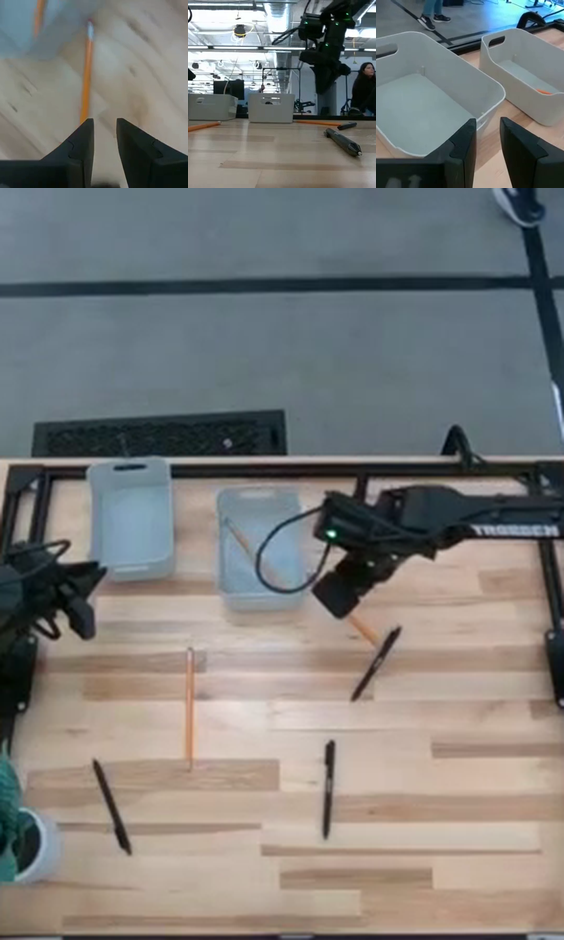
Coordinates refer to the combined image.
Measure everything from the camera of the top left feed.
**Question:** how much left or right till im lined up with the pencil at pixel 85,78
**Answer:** Left by 0.6 inches.

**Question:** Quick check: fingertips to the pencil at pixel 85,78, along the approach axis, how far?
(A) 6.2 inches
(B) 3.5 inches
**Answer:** (B)

